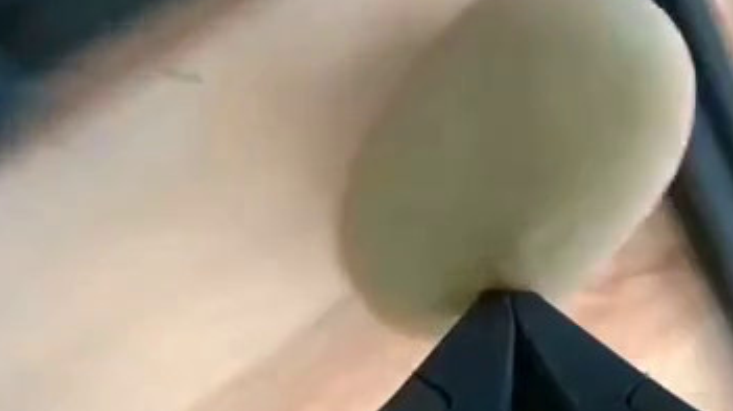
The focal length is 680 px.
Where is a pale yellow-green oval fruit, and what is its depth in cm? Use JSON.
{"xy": [525, 147], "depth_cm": 11.9}
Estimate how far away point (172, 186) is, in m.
0.138
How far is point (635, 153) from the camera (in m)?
0.118
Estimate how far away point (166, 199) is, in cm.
13.9
